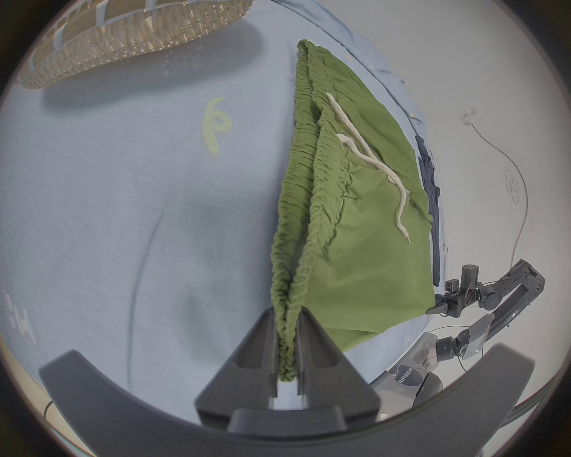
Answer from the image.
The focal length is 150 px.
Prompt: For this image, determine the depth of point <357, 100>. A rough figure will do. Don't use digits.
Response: Fourteen centimetres.

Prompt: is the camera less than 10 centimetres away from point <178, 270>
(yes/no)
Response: Yes.

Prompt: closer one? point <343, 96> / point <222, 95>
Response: Point <222, 95>.

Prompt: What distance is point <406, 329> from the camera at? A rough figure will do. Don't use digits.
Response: Twenty-five centimetres.

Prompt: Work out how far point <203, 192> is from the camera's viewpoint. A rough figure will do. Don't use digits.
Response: Nine centimetres.

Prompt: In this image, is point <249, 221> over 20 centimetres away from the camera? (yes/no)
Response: No.

